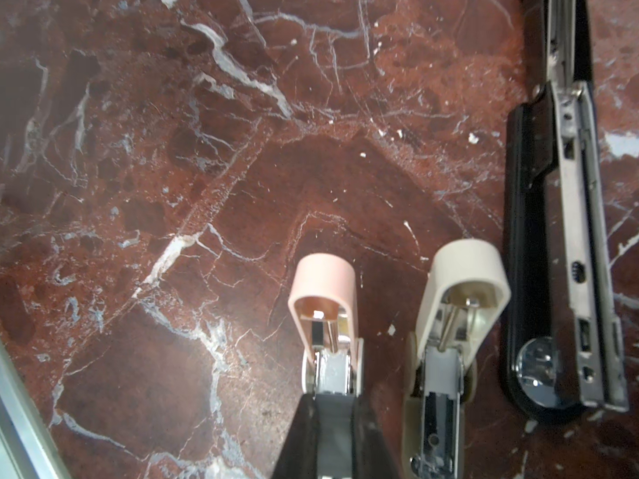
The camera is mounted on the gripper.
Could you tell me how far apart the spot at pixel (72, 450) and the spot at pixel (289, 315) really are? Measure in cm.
14.3 cm

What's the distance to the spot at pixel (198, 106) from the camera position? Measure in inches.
8.4 in

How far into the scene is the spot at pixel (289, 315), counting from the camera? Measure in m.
0.168 m

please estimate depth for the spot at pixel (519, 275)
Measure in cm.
14.1 cm

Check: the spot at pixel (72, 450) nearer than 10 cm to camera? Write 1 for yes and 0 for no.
0

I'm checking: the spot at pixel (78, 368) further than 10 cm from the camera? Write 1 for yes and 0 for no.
1

